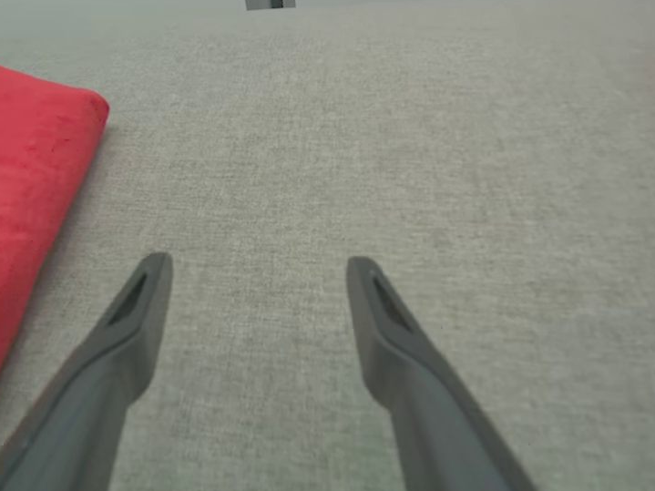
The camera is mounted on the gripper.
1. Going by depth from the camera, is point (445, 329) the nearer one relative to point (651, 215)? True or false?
true
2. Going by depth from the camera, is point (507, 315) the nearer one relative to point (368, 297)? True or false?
false
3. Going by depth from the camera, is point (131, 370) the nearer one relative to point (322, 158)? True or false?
true
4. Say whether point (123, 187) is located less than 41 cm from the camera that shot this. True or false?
true
